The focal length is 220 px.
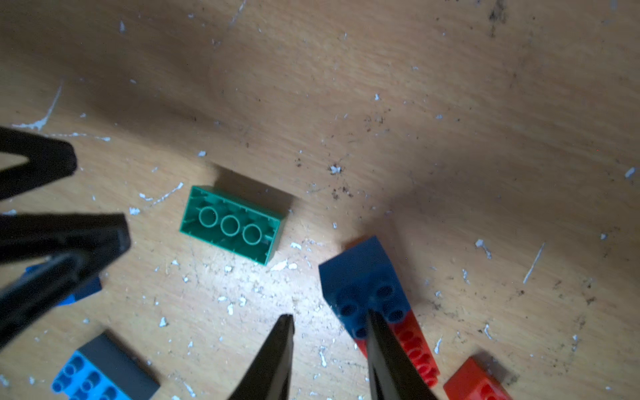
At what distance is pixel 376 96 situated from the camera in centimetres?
16.1

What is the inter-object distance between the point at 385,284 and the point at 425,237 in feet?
0.27

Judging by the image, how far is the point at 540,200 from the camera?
15.9 cm

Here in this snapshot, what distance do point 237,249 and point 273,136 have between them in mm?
79

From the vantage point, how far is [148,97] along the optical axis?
0.559ft

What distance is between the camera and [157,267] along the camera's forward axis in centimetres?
17.9

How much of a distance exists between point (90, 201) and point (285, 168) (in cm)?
15.9

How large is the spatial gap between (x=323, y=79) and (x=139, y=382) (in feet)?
0.86

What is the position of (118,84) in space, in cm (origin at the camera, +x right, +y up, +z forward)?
(-15.7, 8.1, 17.1)

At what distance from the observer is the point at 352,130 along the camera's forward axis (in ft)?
0.54

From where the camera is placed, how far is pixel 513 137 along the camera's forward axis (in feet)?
0.52

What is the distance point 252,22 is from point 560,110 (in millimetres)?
225

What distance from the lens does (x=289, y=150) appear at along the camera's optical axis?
0.548 feet

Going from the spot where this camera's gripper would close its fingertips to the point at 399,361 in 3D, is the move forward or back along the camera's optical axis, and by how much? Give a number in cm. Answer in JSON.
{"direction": "back", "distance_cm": 2.9}

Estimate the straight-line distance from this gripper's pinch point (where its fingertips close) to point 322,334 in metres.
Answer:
0.09

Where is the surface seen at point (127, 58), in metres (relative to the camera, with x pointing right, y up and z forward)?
(-0.149, 0.099, 0.170)

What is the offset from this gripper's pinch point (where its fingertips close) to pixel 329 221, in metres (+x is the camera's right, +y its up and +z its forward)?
(0.004, 0.034, 0.073)

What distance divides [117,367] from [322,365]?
0.530 feet

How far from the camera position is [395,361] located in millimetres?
66

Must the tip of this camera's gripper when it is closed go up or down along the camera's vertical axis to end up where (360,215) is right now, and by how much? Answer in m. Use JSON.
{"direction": "up", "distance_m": 0.039}

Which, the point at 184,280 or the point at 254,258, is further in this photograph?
the point at 184,280

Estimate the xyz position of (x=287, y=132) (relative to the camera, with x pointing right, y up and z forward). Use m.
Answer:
(-0.026, 0.046, 0.166)

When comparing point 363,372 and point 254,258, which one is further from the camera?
point 363,372

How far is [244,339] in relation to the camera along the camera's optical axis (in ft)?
0.58
